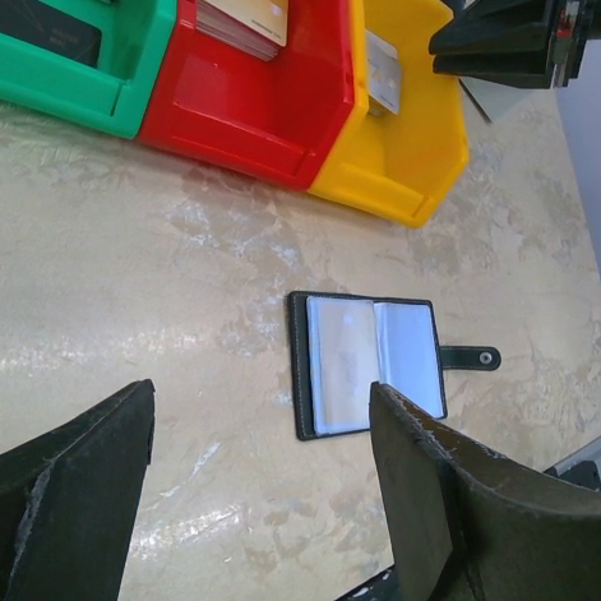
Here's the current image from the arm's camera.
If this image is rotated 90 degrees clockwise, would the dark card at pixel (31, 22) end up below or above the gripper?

above

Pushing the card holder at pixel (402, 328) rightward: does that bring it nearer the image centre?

no

